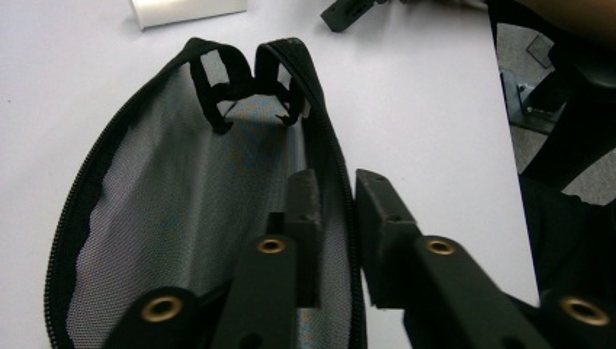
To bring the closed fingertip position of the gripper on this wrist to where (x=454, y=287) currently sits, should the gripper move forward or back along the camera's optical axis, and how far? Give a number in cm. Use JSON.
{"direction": "back", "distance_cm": 5.6}

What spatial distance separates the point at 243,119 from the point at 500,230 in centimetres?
17.4

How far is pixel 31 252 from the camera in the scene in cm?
15.3

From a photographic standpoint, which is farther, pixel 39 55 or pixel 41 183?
pixel 39 55

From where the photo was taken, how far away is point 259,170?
0.608 feet

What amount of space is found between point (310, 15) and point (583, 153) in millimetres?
365

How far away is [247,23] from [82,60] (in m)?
0.125

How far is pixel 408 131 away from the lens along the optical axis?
0.737 ft

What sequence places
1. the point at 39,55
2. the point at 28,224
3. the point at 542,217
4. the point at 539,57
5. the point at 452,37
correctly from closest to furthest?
the point at 28,224 → the point at 39,55 → the point at 452,37 → the point at 542,217 → the point at 539,57

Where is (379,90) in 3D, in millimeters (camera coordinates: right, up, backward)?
(55, 64, -242)

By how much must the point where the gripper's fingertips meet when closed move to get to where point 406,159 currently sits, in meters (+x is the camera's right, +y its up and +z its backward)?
(0.056, 0.018, -0.098)

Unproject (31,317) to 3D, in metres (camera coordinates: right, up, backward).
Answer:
(-0.123, -0.063, -0.139)

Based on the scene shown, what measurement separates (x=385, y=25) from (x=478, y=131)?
0.131m

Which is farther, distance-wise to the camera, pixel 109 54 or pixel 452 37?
pixel 452 37

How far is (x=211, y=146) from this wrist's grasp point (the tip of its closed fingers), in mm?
103

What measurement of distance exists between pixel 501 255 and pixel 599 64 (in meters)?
0.244

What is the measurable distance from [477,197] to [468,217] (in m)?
0.018

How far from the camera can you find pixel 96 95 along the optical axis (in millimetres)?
206

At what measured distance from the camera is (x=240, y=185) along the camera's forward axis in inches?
7.09

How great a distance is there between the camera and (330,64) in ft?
0.821

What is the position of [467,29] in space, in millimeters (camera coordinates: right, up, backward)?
(154, 141, -304)

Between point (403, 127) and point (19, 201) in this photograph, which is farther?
point (403, 127)

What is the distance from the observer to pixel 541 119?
1399 millimetres

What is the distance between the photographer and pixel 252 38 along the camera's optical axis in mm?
255

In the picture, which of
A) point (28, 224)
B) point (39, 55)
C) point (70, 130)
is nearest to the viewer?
point (28, 224)

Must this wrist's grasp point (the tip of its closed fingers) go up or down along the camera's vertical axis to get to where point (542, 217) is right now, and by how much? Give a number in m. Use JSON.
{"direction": "down", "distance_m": 0.039}

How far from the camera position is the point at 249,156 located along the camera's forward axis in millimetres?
190
